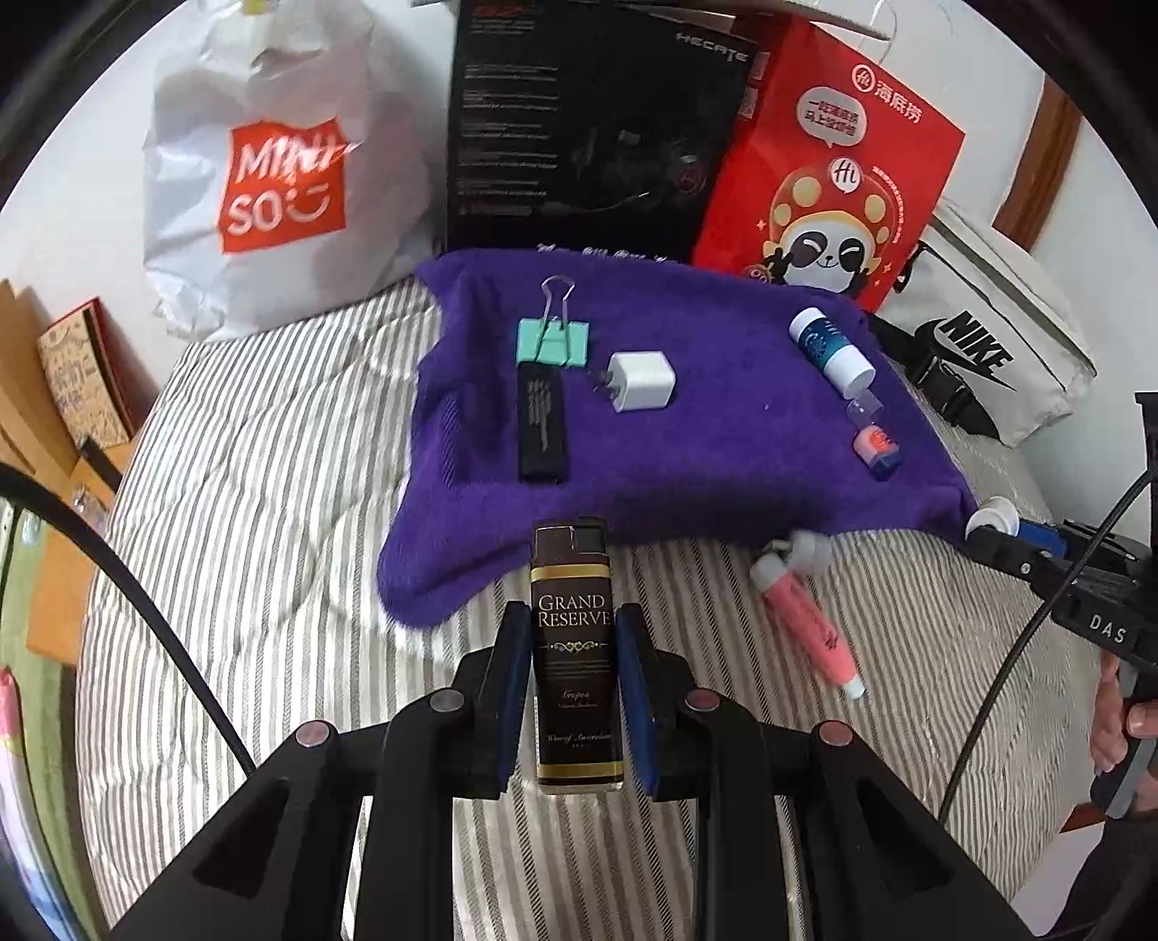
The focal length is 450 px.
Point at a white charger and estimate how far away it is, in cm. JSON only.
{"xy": [641, 380], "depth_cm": 22.7}
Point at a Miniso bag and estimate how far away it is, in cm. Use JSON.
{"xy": [287, 184], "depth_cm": 16.1}
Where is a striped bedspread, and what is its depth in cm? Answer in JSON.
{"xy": [267, 475], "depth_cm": 19.9}
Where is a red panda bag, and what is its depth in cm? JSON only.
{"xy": [838, 164], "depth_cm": 23.5}
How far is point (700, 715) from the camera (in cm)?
7.3
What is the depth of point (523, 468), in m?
0.202
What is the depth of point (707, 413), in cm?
25.6
